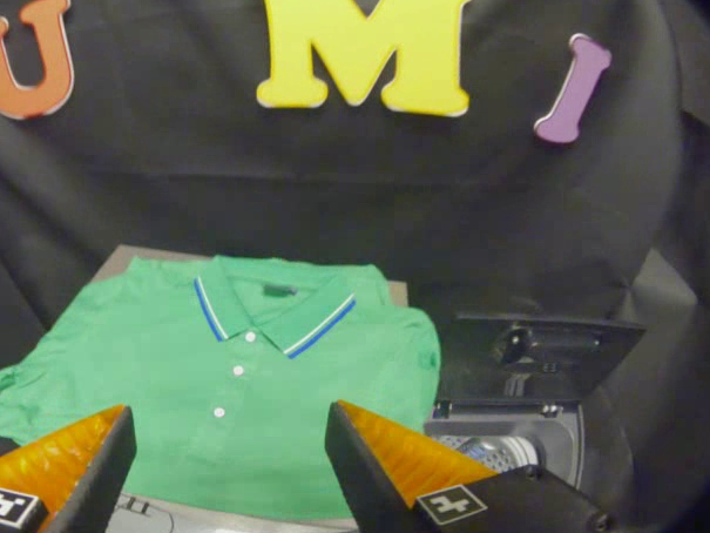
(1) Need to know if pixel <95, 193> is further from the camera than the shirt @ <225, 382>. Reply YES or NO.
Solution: YES
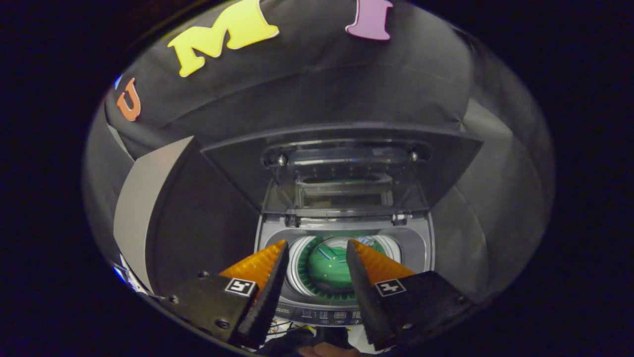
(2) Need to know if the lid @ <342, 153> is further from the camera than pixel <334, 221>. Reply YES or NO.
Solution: NO
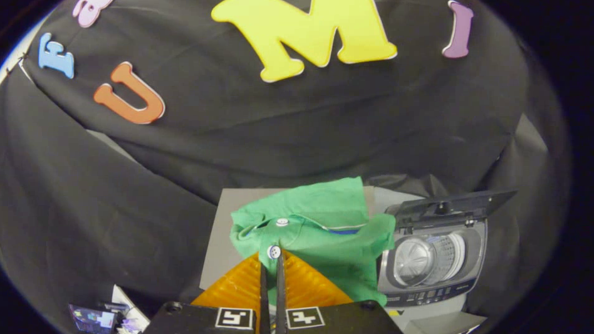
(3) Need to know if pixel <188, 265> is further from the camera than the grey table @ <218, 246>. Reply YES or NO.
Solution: YES
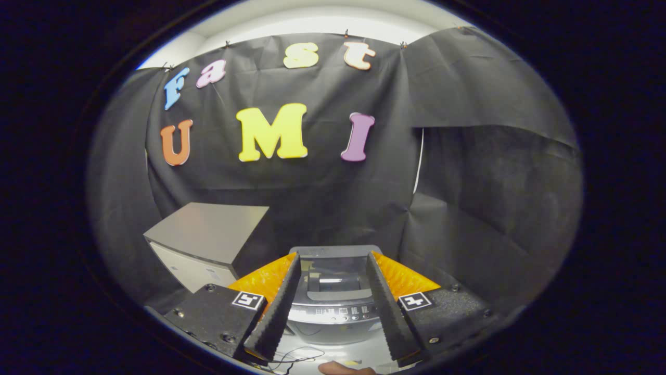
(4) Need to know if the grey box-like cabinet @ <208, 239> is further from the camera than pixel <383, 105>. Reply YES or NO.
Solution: NO
